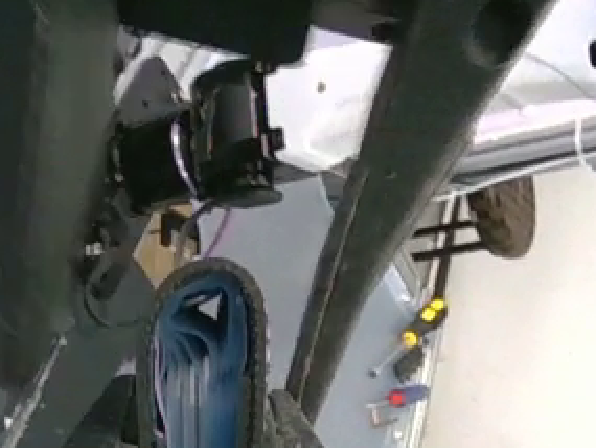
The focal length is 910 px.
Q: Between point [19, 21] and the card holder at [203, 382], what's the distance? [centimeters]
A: approximately 5.8 centimetres
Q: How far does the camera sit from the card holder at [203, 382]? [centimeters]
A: approximately 13.0 centimetres
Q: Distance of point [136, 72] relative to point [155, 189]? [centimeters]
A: approximately 9.9 centimetres
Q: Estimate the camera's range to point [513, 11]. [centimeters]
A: approximately 12.2 centimetres
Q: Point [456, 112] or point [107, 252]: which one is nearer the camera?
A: point [456, 112]
